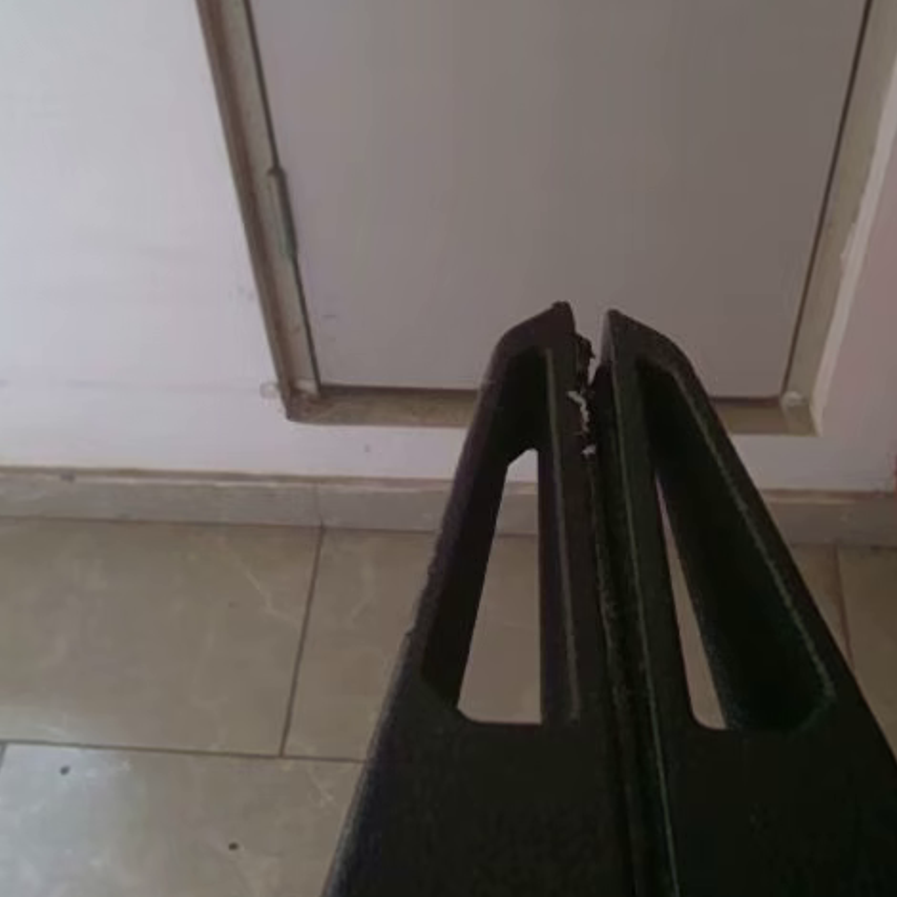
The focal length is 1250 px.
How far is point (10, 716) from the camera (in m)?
1.320
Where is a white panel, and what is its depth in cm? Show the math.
Location: (569, 29)
Opposite edges: (258, 51), (855, 51)
Size in pixels = 855 - 258 = 597 px
True size ≈ 49.5 cm
Distance = focal length * true size / size in pixels = 1250 * 49.5 / 597 = 103.6 cm
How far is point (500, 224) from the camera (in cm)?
117.1
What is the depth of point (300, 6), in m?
1.012
